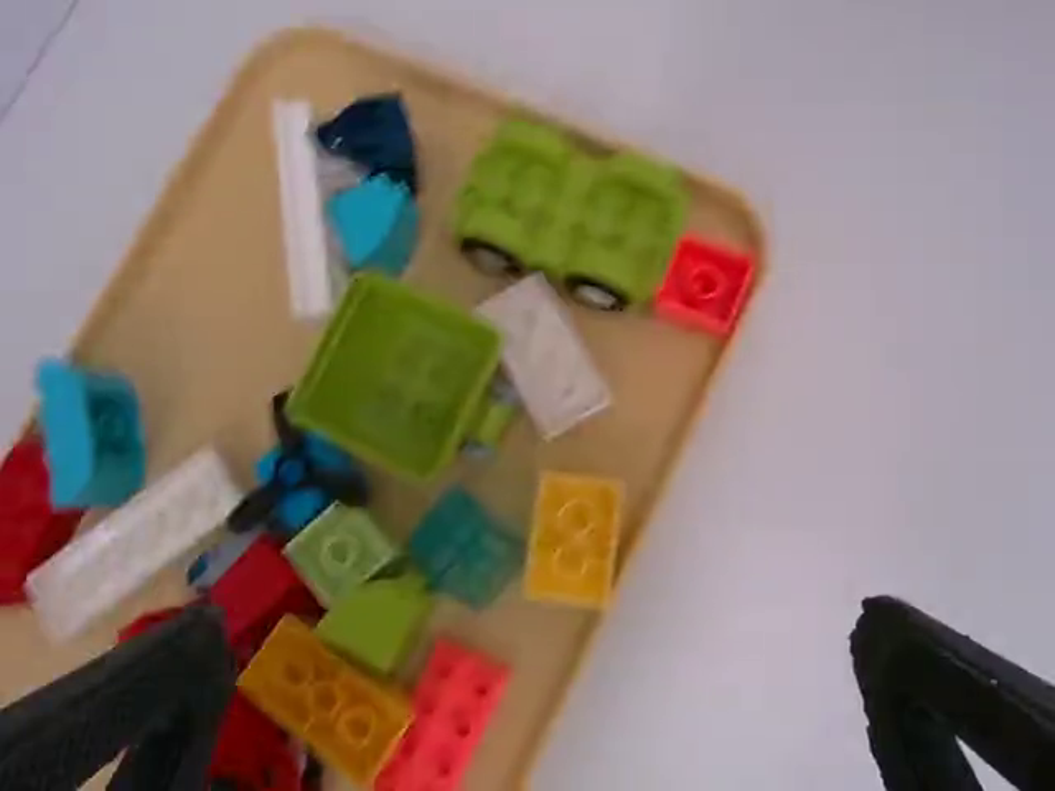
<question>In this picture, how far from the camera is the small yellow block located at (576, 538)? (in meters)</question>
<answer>~0.245 meters</answer>
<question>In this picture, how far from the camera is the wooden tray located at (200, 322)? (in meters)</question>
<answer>~0.301 meters</answer>
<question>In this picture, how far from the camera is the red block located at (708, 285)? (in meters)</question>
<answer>~0.261 meters</answer>
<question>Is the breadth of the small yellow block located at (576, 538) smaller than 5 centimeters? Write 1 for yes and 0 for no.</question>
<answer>1</answer>
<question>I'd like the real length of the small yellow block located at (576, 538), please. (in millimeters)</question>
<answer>~49 millimeters</answer>
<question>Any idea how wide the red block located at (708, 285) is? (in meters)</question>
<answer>~0.033 meters</answer>
